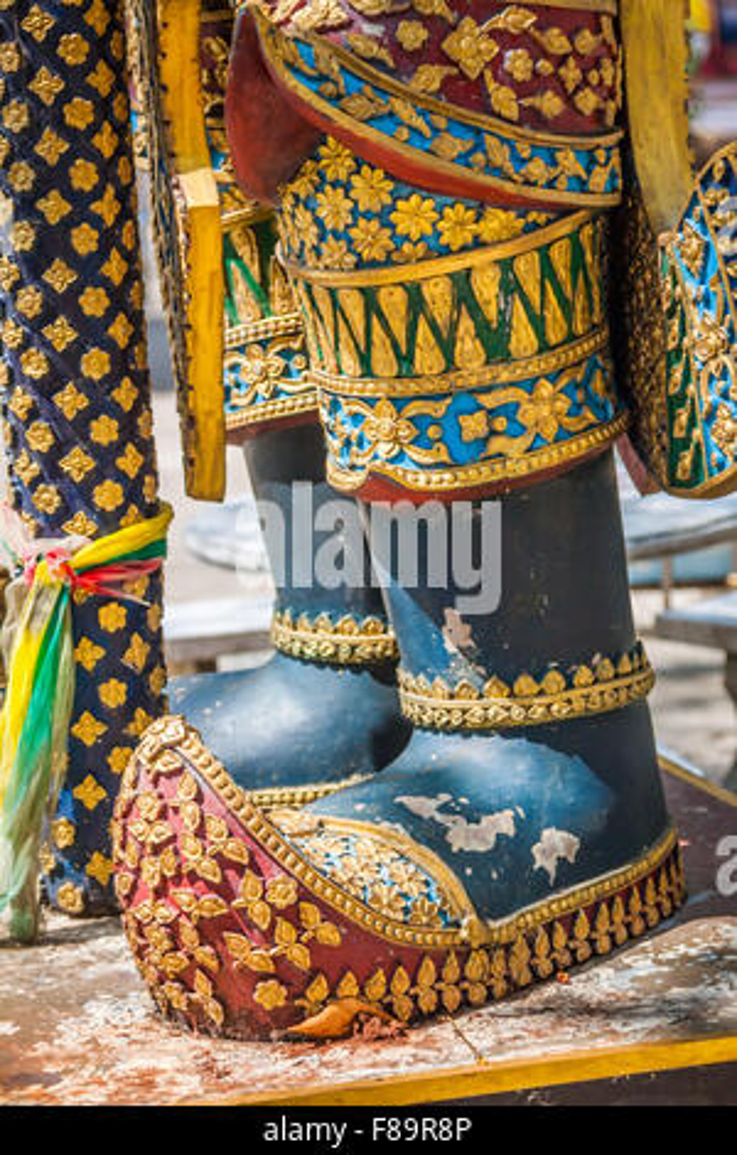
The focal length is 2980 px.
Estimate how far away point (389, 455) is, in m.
3.487
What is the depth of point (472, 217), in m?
3.406
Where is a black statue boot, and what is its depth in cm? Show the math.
Location: (440, 819)
Opposite edges: (175, 1016), (637, 642)
Size in pixels = √((637 - 175)² + (1016 - 642)²) = 594 px
Real size ≈ 70.0 cm
Depth = focal length · real size / size in pixels = 2980 · 70.0 / 594 = 351.2 cm
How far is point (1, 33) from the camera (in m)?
3.643
